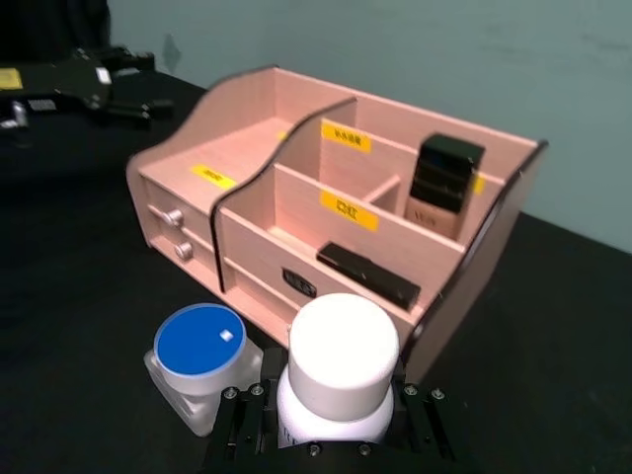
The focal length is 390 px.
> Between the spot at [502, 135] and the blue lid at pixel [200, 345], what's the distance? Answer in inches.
Best guess: 10.3 inches.
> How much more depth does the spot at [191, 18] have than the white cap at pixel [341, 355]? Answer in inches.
My estimate is 23.3 inches.
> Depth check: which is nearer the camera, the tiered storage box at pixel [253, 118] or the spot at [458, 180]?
The spot at [458, 180], it seems.
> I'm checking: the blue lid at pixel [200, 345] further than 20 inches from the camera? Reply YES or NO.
NO.
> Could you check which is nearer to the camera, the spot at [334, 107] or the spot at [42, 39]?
The nearer one is the spot at [334, 107].
